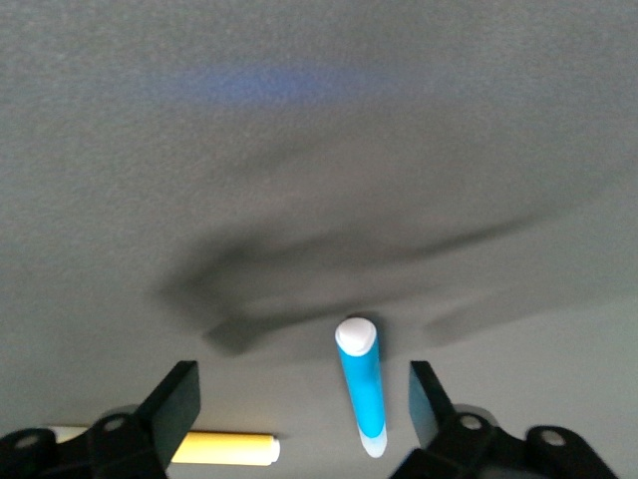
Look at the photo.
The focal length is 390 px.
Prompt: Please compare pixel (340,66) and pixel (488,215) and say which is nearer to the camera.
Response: pixel (340,66)

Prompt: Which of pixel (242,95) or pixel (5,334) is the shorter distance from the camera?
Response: pixel (242,95)

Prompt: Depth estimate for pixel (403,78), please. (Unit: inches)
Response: 3

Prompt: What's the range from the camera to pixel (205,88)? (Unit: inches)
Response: 3

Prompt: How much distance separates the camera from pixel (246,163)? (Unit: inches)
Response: 4

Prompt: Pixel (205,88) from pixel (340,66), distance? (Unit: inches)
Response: 1

